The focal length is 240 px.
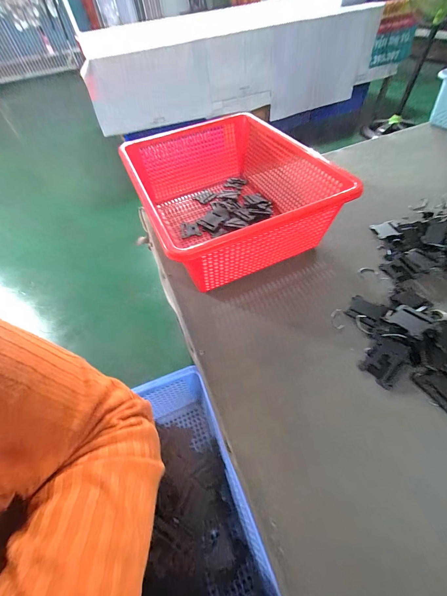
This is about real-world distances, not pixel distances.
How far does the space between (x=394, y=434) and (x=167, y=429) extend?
32.9 cm

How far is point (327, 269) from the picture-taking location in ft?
1.411

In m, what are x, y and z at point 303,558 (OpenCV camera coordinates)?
(0.078, 0.251, 0.230)

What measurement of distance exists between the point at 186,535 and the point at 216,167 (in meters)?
0.727

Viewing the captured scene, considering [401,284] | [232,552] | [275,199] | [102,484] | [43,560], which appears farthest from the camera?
[275,199]

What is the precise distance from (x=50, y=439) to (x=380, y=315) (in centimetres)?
40.6

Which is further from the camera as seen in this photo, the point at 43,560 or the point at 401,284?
the point at 401,284

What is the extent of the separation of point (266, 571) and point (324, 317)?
0.306 metres

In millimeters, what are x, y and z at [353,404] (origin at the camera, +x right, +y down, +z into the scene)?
(161, 132, 295)

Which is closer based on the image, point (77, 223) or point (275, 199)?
point (275, 199)

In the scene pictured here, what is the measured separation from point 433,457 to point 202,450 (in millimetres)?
301

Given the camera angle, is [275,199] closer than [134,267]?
Yes

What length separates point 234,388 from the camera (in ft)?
1.023

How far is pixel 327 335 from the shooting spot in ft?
1.146

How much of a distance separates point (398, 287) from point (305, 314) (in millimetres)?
162

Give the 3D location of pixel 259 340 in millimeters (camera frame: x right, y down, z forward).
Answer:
(53, 63, 348)

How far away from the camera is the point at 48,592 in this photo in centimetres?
9.2

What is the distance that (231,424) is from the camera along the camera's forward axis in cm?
29.5

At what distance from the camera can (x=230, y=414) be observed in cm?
29.9

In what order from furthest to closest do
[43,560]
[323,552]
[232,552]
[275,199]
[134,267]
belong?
[134,267]
[275,199]
[232,552]
[323,552]
[43,560]

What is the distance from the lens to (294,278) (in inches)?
16.41

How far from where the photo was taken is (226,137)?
568 millimetres

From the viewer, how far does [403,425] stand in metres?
0.278
